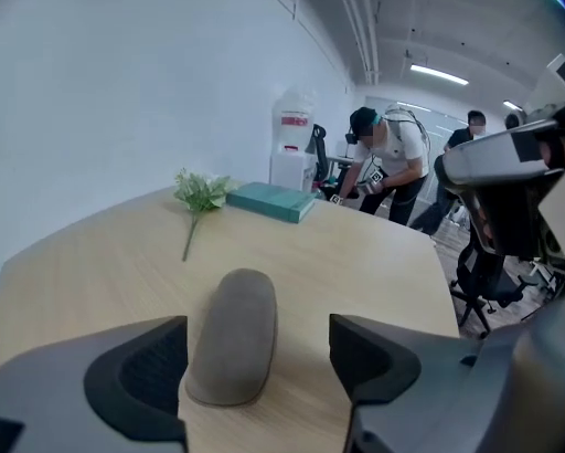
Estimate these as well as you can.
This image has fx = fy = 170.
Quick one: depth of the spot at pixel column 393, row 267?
34.2 cm.

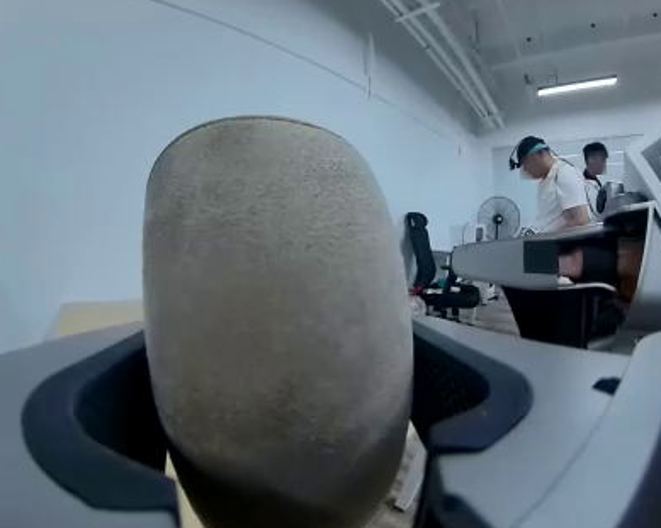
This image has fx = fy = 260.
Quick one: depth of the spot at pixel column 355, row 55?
180.4 cm.

